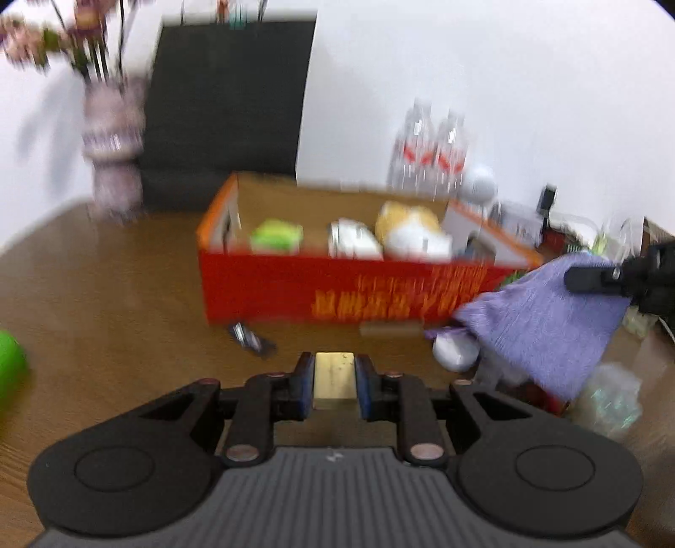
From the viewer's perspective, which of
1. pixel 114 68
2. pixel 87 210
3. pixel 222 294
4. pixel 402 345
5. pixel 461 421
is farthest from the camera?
pixel 87 210

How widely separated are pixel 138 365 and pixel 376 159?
20.22 inches

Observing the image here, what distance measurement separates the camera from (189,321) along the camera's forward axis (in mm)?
237

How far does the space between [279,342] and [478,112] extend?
1.877ft

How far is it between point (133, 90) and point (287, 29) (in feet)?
0.841

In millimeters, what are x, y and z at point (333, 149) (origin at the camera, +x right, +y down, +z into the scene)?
(-7, -245, 535)

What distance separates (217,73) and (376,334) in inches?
16.17

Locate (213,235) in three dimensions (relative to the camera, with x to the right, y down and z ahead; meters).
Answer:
(-0.102, -0.040, 0.244)

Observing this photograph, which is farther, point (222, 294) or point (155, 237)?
point (155, 237)

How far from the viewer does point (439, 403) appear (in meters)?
0.090

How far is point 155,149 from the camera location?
1.281 feet

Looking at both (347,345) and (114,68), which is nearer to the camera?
(347,345)

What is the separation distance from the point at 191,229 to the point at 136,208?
14.7 cm

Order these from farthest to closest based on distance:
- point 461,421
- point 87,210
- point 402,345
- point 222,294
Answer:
point 87,210
point 402,345
point 222,294
point 461,421

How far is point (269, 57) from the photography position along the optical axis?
35.2 cm

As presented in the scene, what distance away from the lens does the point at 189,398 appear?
82mm

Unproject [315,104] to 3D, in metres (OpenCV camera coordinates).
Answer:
(-0.039, -0.316, 0.489)

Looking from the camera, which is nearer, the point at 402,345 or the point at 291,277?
the point at 291,277

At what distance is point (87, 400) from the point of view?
0.148 meters

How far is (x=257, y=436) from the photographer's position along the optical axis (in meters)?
0.065

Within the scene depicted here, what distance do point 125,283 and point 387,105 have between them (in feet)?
1.641

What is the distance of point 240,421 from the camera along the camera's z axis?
7.1 cm

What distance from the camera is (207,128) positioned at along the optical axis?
39.1 centimetres
